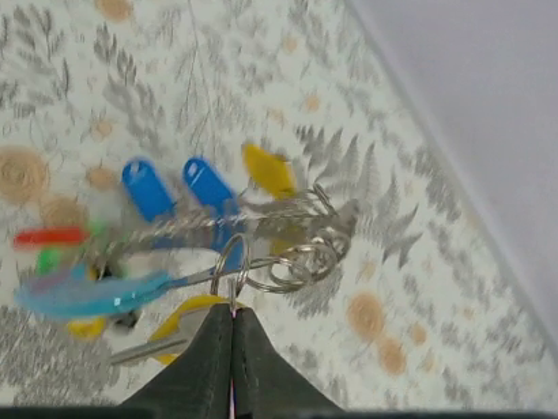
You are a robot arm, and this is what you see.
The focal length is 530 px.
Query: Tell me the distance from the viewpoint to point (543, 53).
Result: 47 cm
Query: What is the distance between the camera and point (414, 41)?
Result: 55 cm
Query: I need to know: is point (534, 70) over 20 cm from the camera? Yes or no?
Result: yes
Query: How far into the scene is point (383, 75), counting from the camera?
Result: 55 cm
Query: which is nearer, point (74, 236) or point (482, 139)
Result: point (74, 236)
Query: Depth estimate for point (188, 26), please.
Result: 44 cm
